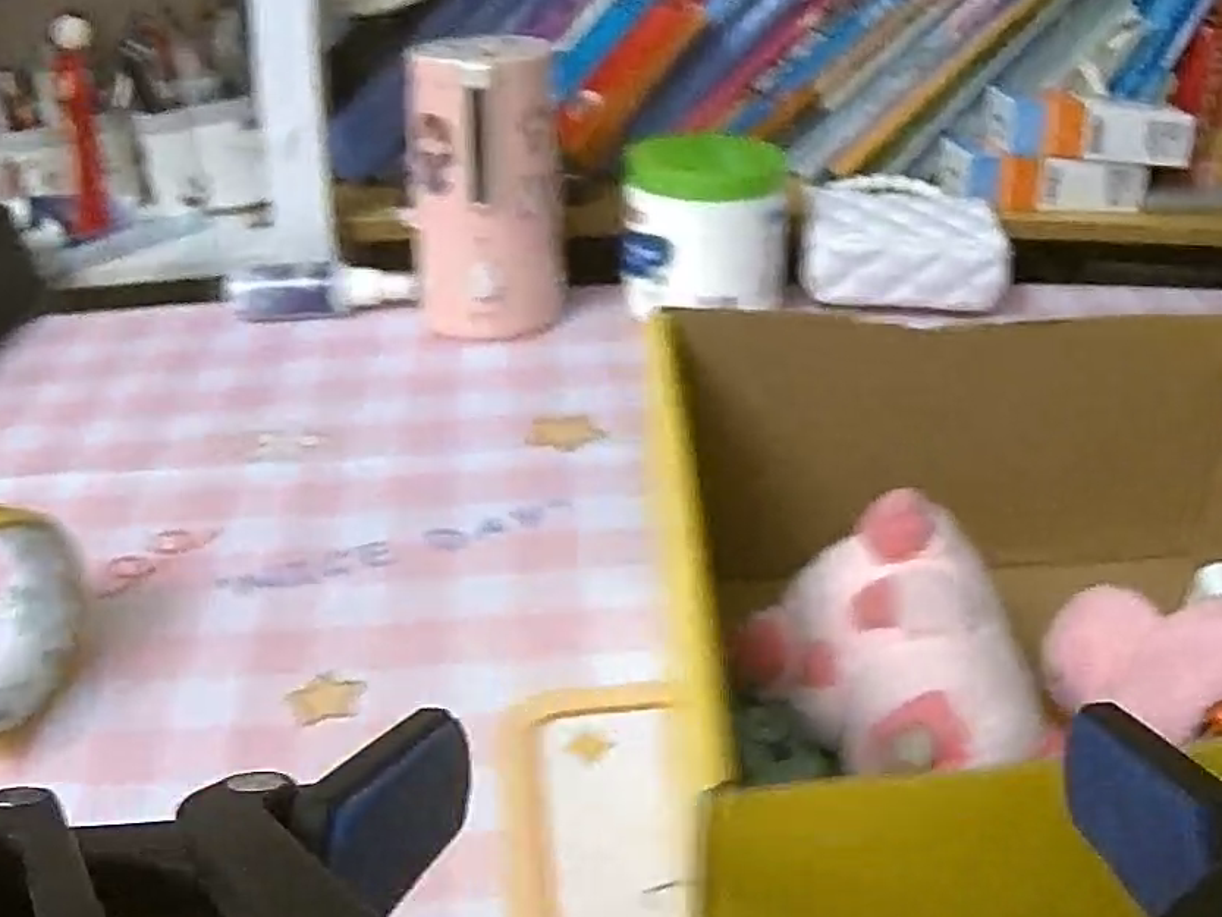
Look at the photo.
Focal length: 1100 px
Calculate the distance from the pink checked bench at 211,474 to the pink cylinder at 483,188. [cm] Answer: 21.1 centimeters
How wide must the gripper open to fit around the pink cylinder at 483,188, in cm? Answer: 8.6 centimeters
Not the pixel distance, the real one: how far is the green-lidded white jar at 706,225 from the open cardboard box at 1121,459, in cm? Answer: 27.5 centimeters
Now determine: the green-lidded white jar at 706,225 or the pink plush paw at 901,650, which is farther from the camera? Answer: the green-lidded white jar
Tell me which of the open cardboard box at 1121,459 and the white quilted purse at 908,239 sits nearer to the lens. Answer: the open cardboard box
